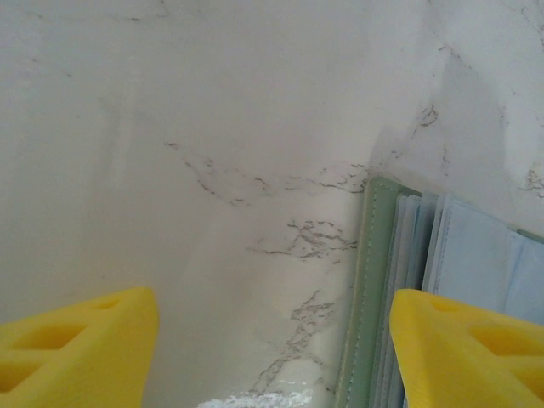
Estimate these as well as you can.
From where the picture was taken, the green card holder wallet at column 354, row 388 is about 124mm away.
